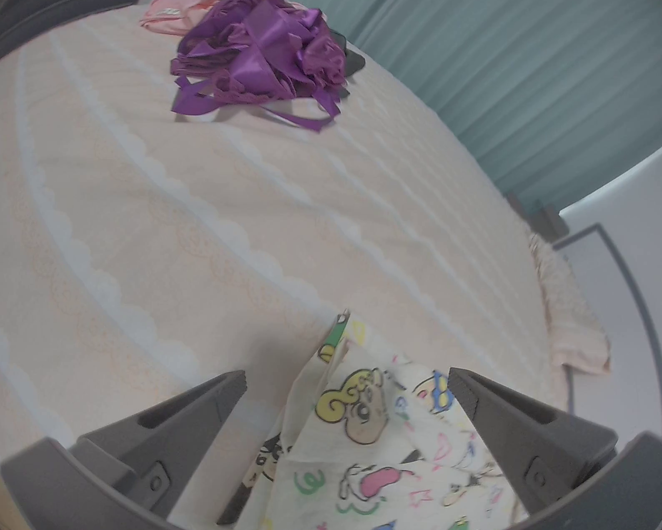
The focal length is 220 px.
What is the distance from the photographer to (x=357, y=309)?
160 mm

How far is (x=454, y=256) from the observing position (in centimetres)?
28.4

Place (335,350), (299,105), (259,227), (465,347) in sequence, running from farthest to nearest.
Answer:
1. (299,105)
2. (465,347)
3. (259,227)
4. (335,350)

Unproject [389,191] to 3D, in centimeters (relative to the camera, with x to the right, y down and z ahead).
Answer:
(7.4, -9.4, 26.1)

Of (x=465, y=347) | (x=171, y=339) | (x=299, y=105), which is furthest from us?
(x=299, y=105)

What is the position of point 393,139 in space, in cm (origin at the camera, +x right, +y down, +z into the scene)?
(11.3, -23.3, 35.8)

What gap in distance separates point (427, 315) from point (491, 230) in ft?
1.46

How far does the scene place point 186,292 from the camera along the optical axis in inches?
4.33

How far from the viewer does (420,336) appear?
184mm

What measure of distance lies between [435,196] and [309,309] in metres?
0.32

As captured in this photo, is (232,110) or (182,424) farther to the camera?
(232,110)

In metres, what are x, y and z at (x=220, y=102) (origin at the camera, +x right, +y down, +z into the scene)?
(-0.110, -0.158, 0.169)

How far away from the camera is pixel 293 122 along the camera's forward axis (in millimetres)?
221

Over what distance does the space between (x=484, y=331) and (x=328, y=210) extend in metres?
0.26

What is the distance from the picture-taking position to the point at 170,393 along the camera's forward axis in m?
0.09

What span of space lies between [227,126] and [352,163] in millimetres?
144

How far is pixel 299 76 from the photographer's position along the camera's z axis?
0.23m

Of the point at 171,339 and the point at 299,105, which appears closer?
the point at 171,339

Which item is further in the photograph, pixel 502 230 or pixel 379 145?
pixel 502 230

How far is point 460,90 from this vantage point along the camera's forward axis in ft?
2.94

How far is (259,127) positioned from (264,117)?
0.02 m

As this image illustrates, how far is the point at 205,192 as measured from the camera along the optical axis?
0.458 ft

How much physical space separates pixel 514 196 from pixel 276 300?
1.76 m
